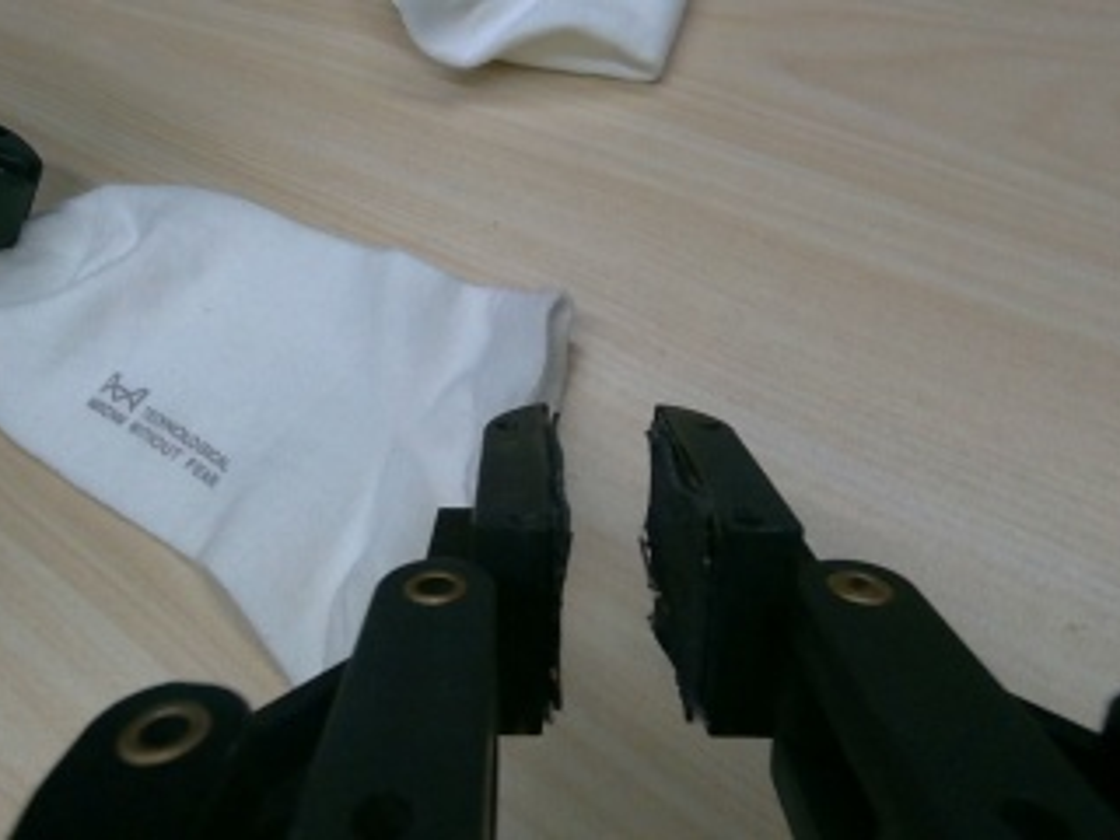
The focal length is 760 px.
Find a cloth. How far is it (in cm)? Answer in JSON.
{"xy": [579, 36], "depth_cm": 19.5}
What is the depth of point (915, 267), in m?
0.16
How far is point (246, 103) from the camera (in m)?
0.22
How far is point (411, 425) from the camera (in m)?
0.16
